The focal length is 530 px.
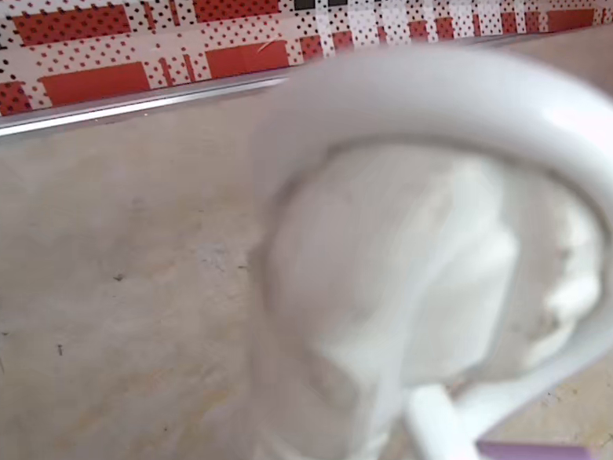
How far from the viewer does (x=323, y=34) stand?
53.3 centimetres

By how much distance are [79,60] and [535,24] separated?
442 mm

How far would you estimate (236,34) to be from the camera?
514 mm

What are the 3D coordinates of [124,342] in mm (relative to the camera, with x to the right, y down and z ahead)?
(-94, 60, 342)

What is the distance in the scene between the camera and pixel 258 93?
48.1cm

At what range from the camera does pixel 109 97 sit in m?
0.513

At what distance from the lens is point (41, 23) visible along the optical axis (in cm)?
46.8

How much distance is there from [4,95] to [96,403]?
267 mm

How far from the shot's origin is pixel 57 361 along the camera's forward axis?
33.8cm

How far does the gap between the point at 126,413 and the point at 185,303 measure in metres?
0.066

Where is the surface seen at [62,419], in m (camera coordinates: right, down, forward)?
(-0.115, 0.091, 0.317)

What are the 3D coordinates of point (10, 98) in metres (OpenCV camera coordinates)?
(-0.203, -0.088, 0.495)

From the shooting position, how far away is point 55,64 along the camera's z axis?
19.28 inches

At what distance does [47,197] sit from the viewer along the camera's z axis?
41.2 cm

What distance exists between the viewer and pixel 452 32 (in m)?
0.567
